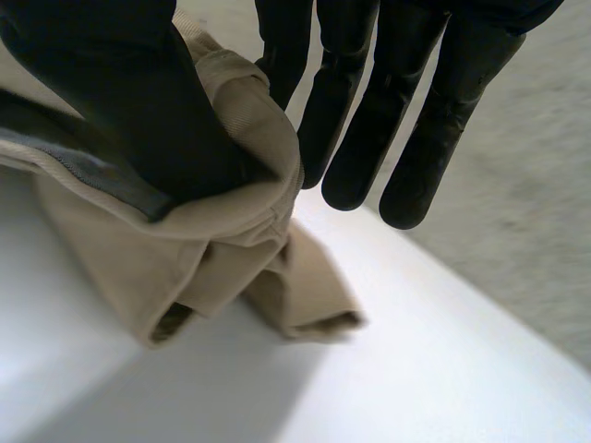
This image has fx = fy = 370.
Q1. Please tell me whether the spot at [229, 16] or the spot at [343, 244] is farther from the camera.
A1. the spot at [229, 16]

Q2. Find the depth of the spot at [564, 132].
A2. 19.3 in

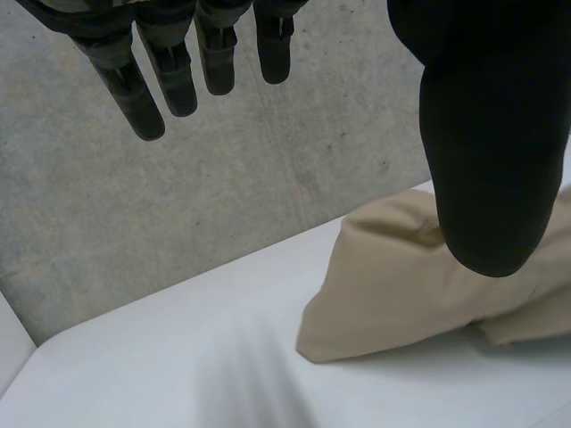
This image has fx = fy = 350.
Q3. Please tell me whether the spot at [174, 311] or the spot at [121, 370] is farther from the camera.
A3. the spot at [174, 311]

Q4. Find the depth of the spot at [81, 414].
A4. 18.1 in

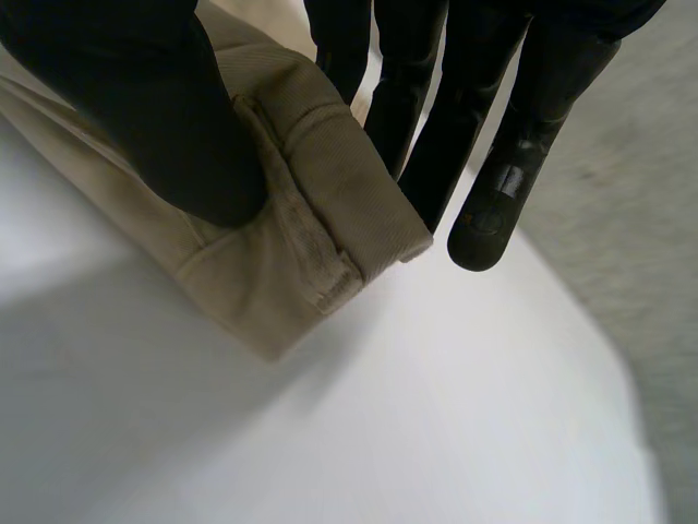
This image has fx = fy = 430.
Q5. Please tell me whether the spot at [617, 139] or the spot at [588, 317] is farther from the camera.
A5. the spot at [588, 317]

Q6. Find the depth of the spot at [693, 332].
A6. 21.3 in

